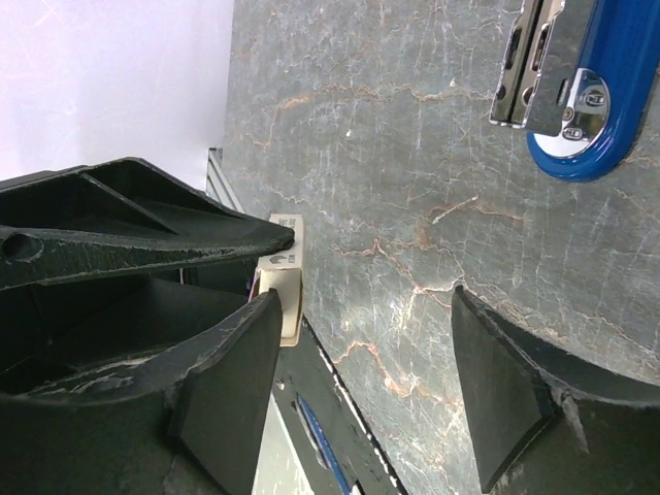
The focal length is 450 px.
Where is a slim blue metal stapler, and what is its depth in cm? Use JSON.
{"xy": [586, 43], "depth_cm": 12.9}
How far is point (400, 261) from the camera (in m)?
0.249
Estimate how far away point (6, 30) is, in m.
0.522
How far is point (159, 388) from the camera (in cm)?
7.0
